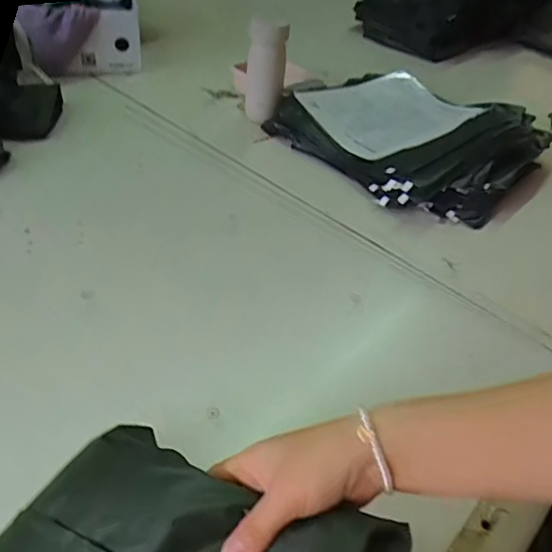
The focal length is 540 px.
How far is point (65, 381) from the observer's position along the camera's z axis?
0.687 metres

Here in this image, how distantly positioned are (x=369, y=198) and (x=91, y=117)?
0.511 meters

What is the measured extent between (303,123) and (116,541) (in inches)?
29.67

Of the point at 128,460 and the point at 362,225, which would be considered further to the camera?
the point at 362,225

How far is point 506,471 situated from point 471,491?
0.079 feet

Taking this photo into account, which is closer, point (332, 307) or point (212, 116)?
point (332, 307)

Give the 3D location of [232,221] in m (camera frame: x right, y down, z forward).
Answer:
(-0.063, -0.079, 0.784)

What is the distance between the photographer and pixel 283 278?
0.751 meters

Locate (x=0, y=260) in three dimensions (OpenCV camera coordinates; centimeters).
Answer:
(-35.3, -2.0, 69.1)

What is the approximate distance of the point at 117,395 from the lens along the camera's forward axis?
2.374 ft

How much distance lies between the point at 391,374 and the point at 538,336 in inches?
7.31

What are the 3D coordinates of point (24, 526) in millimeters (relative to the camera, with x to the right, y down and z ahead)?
(-163, 163, 350)

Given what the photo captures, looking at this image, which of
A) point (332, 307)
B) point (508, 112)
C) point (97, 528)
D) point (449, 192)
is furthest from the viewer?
point (508, 112)

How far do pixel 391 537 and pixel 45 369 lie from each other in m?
0.520

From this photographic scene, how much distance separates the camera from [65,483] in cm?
37.1

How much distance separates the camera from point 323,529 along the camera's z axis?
0.311m

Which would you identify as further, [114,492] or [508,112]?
[508,112]

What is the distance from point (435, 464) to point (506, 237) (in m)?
0.610

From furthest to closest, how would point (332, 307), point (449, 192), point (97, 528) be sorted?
point (449, 192), point (332, 307), point (97, 528)

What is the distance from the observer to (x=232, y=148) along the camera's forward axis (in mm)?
916

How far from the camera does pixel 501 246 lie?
83.8cm

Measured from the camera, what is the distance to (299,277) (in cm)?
74.4

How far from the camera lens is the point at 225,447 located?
0.743 m
